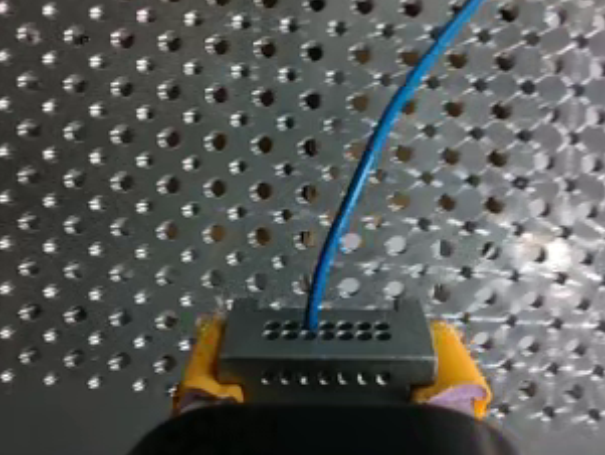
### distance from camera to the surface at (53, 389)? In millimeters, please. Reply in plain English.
The depth of the surface at (53, 389) is 274 millimeters.

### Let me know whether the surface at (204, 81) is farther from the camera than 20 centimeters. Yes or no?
Yes.

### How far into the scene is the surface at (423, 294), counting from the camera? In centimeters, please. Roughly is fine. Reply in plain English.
Relative to the camera, the surface at (423, 294) sits at a depth of 26 centimeters.

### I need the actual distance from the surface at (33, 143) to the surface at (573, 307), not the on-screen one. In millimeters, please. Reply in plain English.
In the real scene, the surface at (33, 143) and the surface at (573, 307) are separated by 244 millimeters, point to point.

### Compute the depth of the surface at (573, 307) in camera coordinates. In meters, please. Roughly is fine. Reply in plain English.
The surface at (573, 307) has a depth from the camera of 0.26 meters.

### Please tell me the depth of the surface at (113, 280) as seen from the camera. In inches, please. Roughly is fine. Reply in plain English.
The distance from the camera to the surface at (113, 280) is 11 inches.

